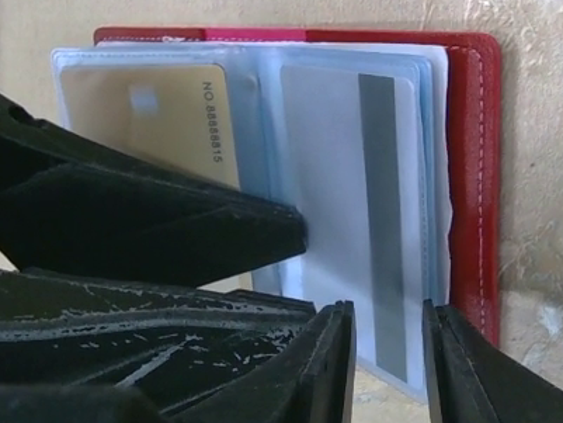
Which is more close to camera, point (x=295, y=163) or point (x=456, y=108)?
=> point (x=456, y=108)
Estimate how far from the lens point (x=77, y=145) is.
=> 17.6 centimetres
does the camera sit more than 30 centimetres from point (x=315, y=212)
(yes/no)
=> no
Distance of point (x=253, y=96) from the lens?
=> 18.4 centimetres
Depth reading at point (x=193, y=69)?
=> 18.3 centimetres
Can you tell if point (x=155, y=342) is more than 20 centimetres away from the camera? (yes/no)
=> no
